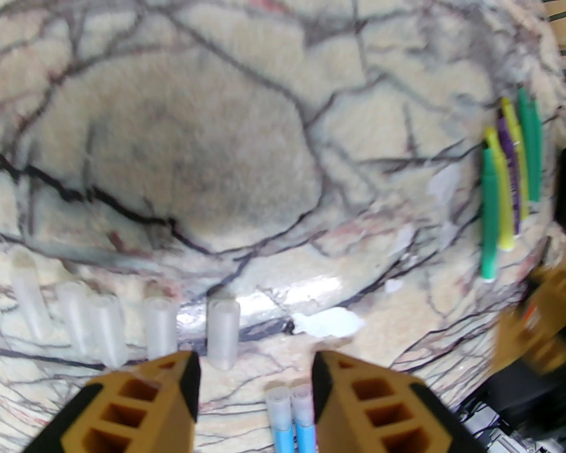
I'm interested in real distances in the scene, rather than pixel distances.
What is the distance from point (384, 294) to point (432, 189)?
0.237 ft

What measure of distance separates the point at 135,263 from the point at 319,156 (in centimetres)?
9.8

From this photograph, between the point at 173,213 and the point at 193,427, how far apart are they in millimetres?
87

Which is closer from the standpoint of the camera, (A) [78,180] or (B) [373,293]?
(A) [78,180]

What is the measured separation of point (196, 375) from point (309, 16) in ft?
0.53

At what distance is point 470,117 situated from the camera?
0.16 meters

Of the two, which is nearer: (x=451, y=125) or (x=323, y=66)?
(x=323, y=66)

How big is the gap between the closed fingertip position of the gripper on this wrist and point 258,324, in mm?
57

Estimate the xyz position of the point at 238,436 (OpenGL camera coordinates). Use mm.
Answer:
(-13, -160, -169)

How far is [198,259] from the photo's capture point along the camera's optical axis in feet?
0.43

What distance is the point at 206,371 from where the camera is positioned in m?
0.15

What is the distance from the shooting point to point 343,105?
5.19 inches

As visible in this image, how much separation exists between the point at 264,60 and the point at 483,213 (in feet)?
0.65

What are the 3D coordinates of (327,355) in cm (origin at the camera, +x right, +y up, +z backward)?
(2.2, -4.2, -8.1)

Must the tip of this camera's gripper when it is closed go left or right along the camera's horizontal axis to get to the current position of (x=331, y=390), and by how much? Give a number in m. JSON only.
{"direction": "right", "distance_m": 0.025}

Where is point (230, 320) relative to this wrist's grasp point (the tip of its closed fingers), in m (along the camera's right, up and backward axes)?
(-0.007, -0.003, -0.044)

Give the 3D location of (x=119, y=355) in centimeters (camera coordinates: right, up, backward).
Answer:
(-7.3, -7.4, -13.2)

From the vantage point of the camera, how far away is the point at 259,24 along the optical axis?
11.3cm

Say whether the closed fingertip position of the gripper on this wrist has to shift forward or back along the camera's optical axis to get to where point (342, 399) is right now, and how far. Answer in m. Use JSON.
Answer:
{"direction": "back", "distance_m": 0.033}

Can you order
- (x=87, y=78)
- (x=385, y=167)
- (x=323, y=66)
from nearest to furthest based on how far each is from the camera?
(x=87, y=78) < (x=323, y=66) < (x=385, y=167)

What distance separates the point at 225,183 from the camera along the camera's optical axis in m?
0.13

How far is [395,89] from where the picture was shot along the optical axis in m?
0.14

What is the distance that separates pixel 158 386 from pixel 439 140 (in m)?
0.19

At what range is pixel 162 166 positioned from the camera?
11.8 centimetres

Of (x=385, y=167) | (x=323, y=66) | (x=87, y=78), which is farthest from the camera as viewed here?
(x=385, y=167)

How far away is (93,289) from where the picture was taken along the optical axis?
0.399 feet

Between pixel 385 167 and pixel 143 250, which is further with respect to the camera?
pixel 385 167
